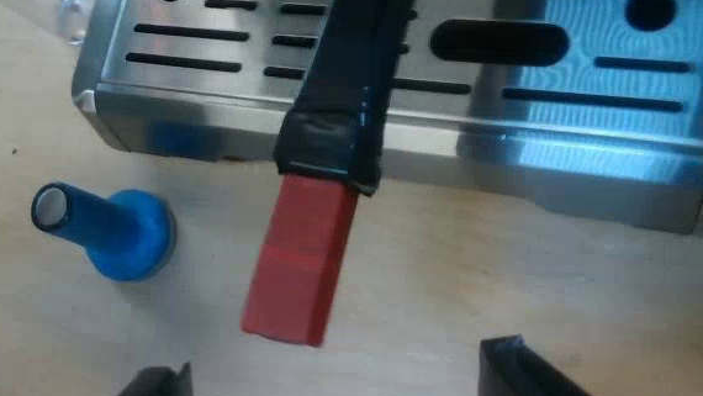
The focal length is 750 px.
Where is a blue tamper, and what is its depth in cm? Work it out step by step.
Pixel: (126, 231)
Endpoints: (36, 226), (173, 240)
Span in the image = sqrt((173 - 36)**2 + (240 - 226)**2) = 138 px
Physical span ~ 7.3 cm
Depth = focal length * physical span / span in the image = 750 * 7.3 / 138 = 39.7 cm
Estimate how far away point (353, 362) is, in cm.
36.6
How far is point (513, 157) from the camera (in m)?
0.306
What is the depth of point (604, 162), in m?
0.292
